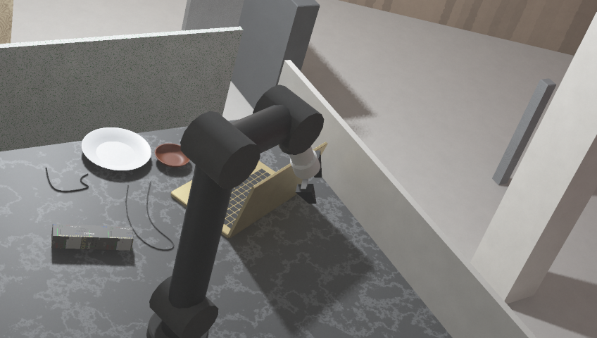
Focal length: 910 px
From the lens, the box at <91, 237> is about two hundred fifteen centimetres away.
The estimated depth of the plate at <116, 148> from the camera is two hundred forty-nine centimetres.
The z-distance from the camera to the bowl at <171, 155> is two hundred fifty-three centimetres.
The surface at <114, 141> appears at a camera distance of two hundred fifty-one centimetres.
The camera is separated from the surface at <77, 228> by two hundred sixteen centimetres.
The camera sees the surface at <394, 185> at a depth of two hundred thirty-five centimetres.
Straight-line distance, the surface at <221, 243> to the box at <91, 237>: thirty-three centimetres.
